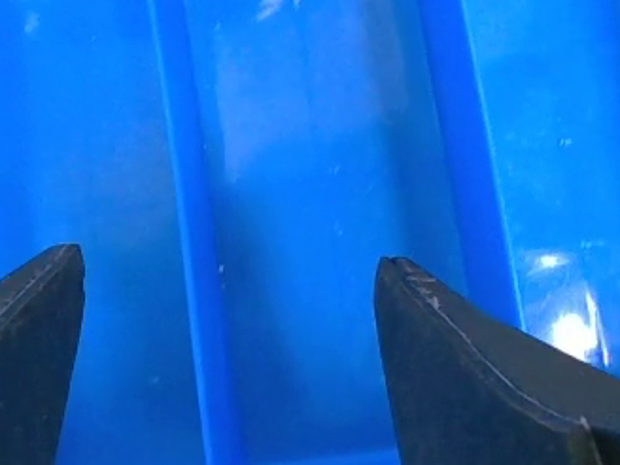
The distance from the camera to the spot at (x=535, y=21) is 25 centimeters.
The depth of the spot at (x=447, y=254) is 25 centimeters.
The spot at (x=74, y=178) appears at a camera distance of 25 centimeters.
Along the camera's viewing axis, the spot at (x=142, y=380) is 24 centimeters out.
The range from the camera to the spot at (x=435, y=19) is 23 centimeters.
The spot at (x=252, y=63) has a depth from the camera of 25 centimeters.
